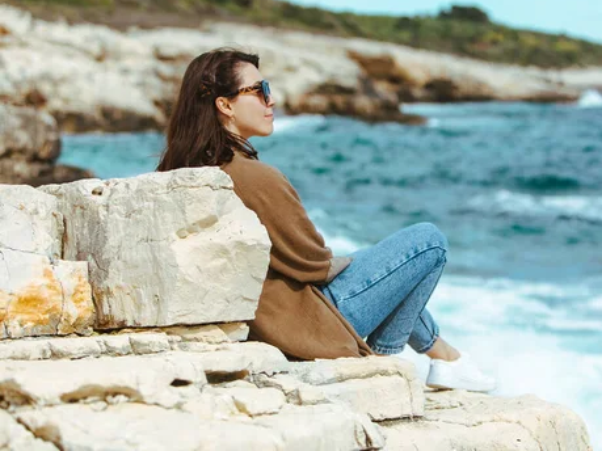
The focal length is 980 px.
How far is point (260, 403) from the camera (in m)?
3.258
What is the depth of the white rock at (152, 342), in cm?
357.6
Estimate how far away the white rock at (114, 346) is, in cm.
353.5
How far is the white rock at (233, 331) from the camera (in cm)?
386.5
